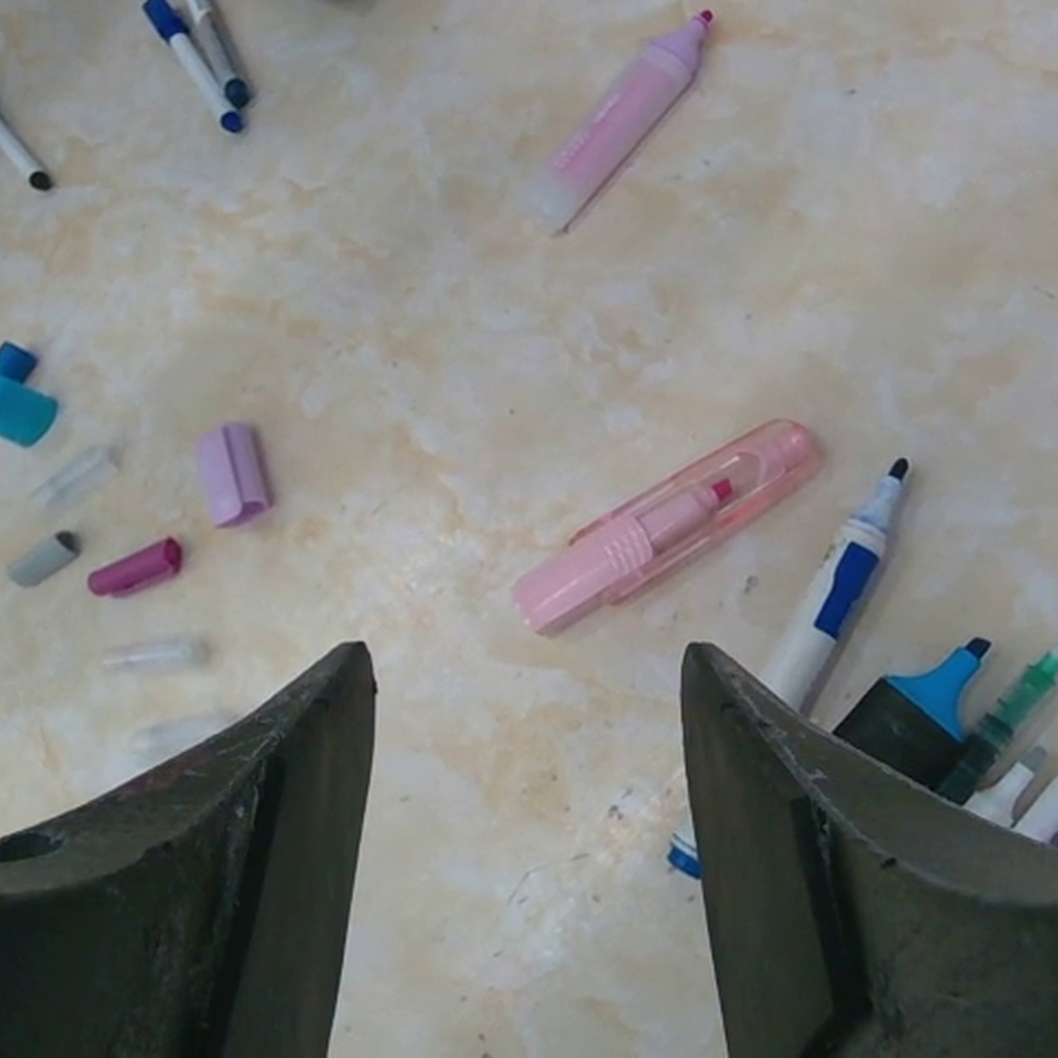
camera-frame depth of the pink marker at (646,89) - 35.9 centimeters.
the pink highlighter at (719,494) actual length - 10.8 centimeters.
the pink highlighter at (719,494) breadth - 2.5 centimeters.
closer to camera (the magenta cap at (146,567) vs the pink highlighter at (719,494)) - The pink highlighter.
